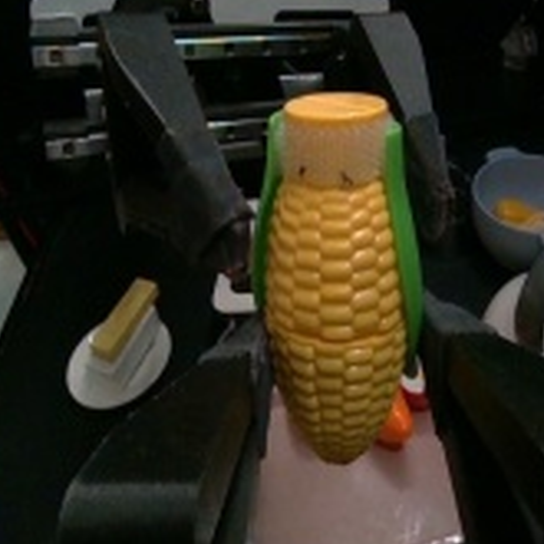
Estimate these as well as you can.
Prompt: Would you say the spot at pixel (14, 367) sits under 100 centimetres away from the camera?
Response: Yes.

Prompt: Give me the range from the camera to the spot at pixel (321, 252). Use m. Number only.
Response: 0.114

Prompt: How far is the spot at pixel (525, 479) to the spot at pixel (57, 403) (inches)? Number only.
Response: 19.7

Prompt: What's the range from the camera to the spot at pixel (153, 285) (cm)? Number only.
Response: 53.2

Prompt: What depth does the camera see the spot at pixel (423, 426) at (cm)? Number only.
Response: 42.3

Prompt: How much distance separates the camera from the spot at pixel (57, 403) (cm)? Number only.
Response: 51.1

